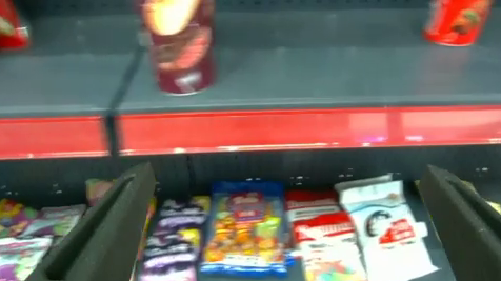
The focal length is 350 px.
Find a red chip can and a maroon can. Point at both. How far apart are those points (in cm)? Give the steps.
Red chip can: at (459, 12), depth: about 42.2 cm
Maroon can: at (176, 15), depth: about 30.3 cm
Difference across the image: about 32.4 cm
Depth difference = 42.2 - 30.3 = 11.9 cm
Distance = sqrt(difference across the image^2 + depth difference^2) = sqrt(32.4^2 + 11.9^2) = 34.5 cm
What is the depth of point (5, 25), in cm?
44.3
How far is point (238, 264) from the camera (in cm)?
64.1
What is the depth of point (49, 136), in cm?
33.5
